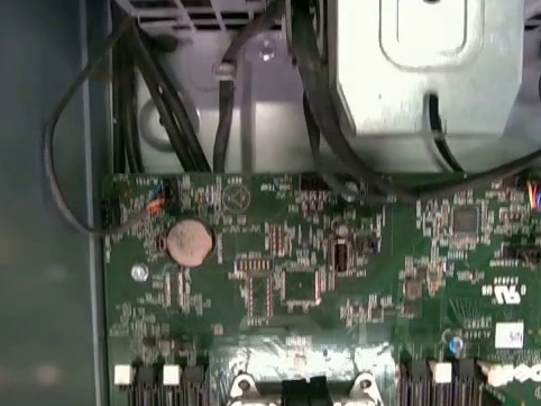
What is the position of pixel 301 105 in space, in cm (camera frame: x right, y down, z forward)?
(1.4, -4.6, 21.0)

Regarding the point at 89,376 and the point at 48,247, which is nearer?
the point at 48,247

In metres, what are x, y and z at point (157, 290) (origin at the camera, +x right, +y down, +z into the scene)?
(-0.051, 0.040, 0.202)

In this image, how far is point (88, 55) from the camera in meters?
0.189

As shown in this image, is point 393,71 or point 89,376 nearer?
point 393,71

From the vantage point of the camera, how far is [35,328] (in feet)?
0.495

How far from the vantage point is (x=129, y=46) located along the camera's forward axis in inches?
7.87

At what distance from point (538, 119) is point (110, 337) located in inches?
8.81

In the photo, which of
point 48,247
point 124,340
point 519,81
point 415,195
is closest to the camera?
point 519,81

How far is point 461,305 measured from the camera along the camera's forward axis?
0.654ft

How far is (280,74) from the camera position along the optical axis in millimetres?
209

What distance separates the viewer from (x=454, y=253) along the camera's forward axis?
19.8cm

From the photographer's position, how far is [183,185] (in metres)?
0.199

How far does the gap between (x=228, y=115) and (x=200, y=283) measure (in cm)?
7.9

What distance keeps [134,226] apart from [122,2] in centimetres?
9.1

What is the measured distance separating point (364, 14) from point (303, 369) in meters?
0.153

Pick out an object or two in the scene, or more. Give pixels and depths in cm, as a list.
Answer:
- metal drive cage (429, 41): 11.3 cm

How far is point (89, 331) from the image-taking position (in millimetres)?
192
